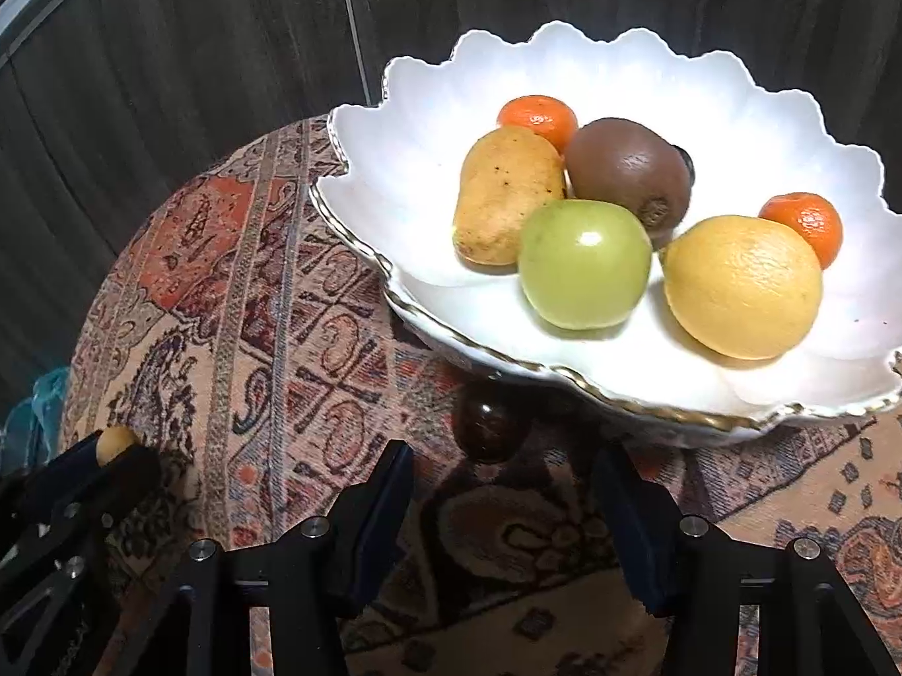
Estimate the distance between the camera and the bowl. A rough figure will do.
It's 0.20m away.
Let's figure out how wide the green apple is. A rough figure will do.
It measures about 0.04m.
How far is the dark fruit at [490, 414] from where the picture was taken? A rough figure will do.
It's roughly 0.12m from the lens.
